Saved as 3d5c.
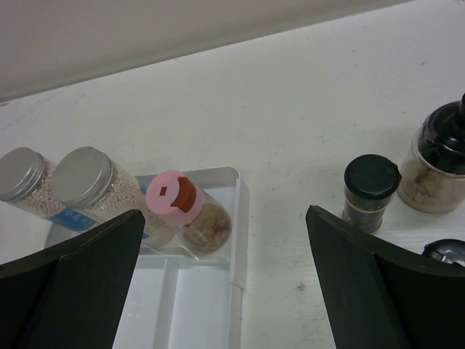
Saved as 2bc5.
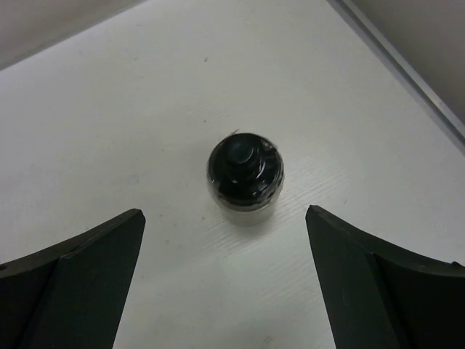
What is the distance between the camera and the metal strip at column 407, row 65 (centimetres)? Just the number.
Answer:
35.8
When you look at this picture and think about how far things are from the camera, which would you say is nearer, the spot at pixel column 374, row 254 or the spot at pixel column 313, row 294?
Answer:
spot at pixel column 374, row 254
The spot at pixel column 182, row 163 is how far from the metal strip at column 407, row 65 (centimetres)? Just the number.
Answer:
30.7
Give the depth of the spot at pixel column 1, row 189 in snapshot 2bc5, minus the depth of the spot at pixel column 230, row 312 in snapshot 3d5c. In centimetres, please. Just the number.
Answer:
6.4
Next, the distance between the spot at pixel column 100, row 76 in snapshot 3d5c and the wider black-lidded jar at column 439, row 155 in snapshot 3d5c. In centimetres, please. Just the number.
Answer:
63.8
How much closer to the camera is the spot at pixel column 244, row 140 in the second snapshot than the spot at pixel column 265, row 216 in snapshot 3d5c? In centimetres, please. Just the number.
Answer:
16.2
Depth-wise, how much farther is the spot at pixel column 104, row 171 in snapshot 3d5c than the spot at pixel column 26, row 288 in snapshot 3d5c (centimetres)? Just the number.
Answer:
18.5
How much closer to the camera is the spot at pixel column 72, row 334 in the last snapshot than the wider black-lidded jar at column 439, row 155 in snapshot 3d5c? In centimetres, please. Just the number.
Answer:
13.7
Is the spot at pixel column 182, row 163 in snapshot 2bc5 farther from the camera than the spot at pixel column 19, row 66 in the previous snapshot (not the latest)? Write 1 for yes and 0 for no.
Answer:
0
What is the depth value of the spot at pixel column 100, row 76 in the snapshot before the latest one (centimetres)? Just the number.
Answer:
62.2
